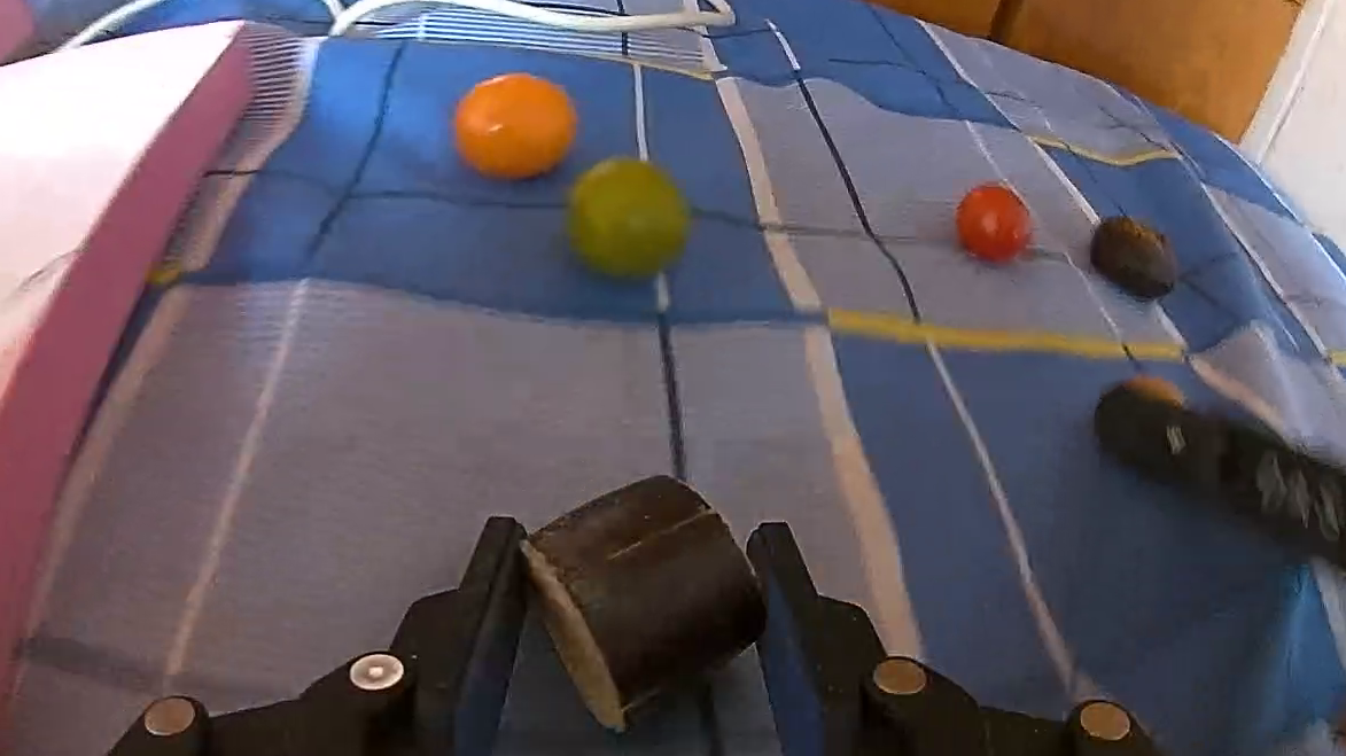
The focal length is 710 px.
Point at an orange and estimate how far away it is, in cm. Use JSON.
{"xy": [515, 122], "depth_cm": 20.5}
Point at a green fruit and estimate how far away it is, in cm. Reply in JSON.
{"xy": [630, 220], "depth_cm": 17.7}
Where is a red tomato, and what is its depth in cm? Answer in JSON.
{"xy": [994, 220], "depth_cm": 22.1}
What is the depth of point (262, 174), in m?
0.200
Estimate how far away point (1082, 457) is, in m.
0.167
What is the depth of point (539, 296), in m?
0.180
